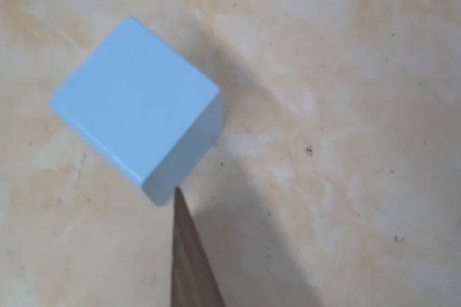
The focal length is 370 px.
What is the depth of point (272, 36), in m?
0.129
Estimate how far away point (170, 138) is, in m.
0.089
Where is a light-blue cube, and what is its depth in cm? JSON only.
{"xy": [137, 100], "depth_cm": 9.0}
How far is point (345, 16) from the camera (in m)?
0.131
